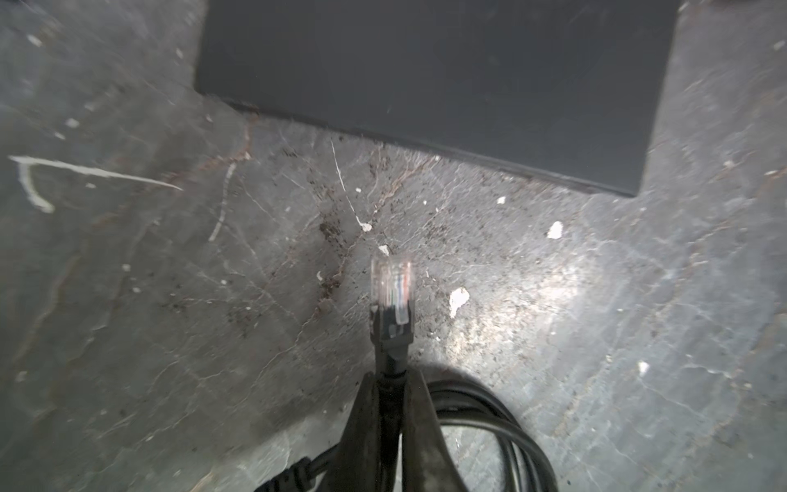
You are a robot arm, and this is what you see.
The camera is 12cm above the tabletop.
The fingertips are 3cm off the tabletop.
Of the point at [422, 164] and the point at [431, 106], the point at [431, 106] is higher.
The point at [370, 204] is 0cm above the tabletop.
